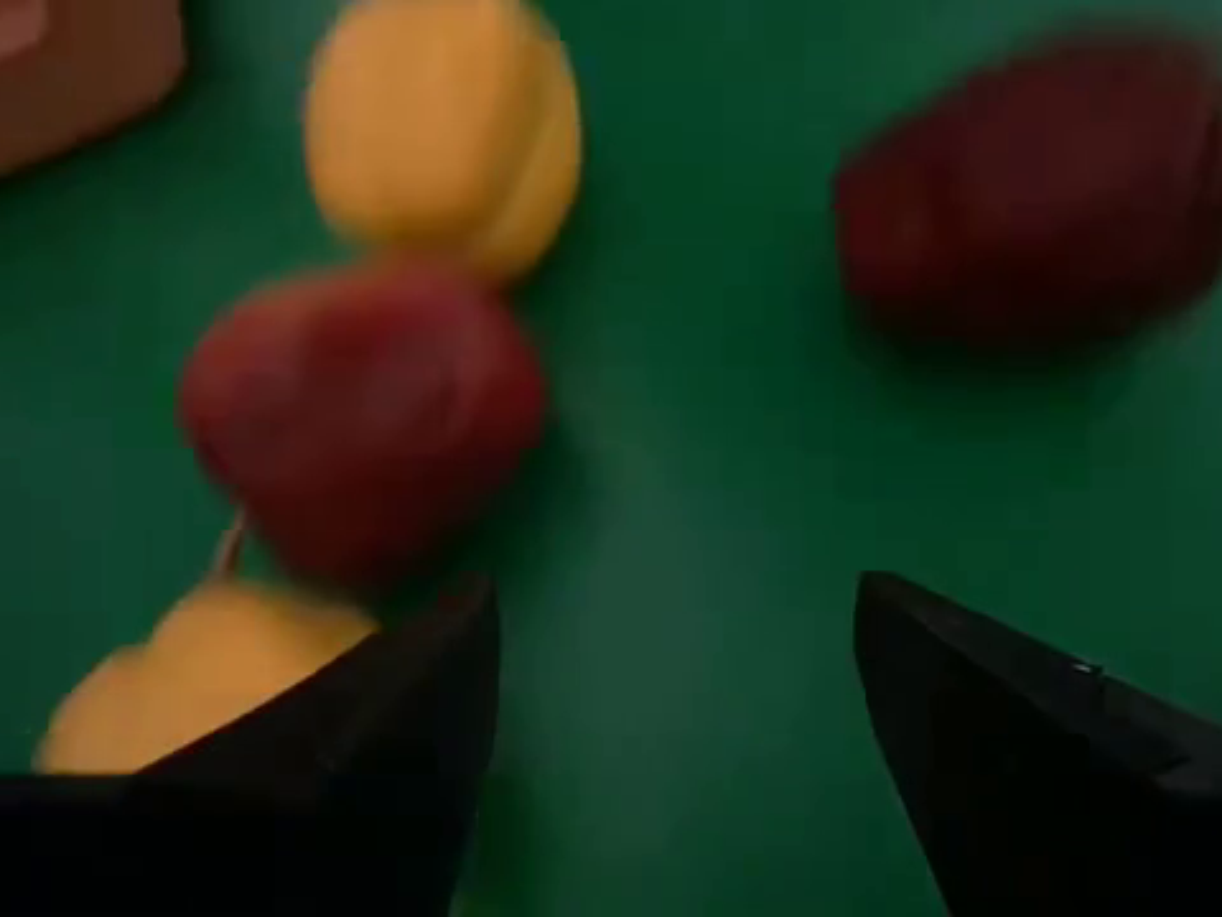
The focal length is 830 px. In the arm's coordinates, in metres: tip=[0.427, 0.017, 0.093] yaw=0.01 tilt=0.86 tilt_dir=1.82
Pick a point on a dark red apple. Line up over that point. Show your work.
Dark red apple: at (360, 398)
Going straight down, the gripper lands at: (763, 719)
Error right in the picture: about -0.075 m
Error up in the picture: about 0.061 m
Picture right, in the arm's axes = (cos(yaw), sin(yaw)) = (cos(0.01), sin(0.01)) = (1.000, 0.010)
Picture up, in the arm's axes = (-sin(yaw), cos(yaw)) = (-0.010, 1.000)
Move = error right * picture right + error up * picture up = -0.075 * (1.000, 0.010) + 0.061 * (-0.010, 1.000) = (-0.076, 0.060) m
New position = tip + move = (0.427, 0.017) + (-0.076, 0.060) = (0.351, 0.077) m
Length of the move = sqrt((-0.076)^2 + 0.060^2) = 0.097 m
Lined up to begin with (within 0.02 m)? 0.097 >= 0.02, so no
